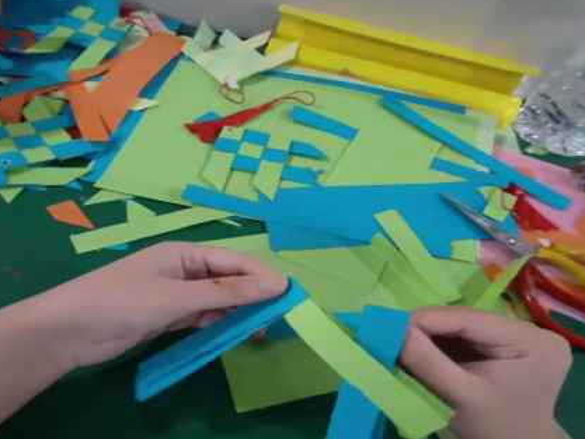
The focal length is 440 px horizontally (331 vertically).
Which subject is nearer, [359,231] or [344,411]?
[344,411]

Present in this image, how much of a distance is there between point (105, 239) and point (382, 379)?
0.716 ft

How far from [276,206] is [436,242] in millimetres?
129

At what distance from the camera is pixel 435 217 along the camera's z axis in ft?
1.193

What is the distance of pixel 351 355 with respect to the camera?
0.592 ft

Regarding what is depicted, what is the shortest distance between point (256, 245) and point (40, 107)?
9.46 inches

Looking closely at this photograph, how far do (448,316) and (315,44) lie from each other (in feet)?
1.292

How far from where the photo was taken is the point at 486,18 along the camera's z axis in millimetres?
450

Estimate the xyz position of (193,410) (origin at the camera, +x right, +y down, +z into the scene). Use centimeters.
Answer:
(-5.6, 14.4, 23.4)

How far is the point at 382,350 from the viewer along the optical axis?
0.600ft

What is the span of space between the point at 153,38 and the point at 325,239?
0.326 m

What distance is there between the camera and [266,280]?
8.03 inches

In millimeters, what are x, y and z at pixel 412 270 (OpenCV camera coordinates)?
(88, 51, 323)

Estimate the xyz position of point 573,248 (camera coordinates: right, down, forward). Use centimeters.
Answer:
(22.7, 3.3, 36.6)

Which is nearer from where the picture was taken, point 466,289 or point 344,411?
point 344,411

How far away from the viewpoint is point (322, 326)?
0.187 m

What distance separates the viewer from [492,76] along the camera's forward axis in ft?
1.588

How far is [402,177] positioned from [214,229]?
17.6 cm

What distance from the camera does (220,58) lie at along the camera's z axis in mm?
444

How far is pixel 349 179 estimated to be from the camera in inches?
14.83
